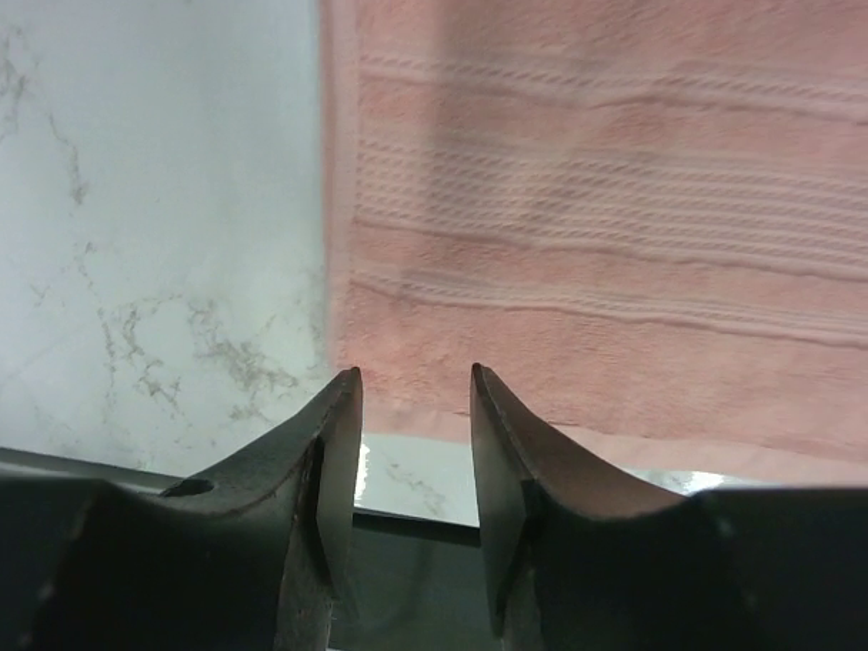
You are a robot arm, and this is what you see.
**How much more forward travel do the fingers need to be level with the towel at (597,172) (centimetres)?**
5.3 centimetres

**Would you say the towel at (597,172) is left or right of the gripper?**
right

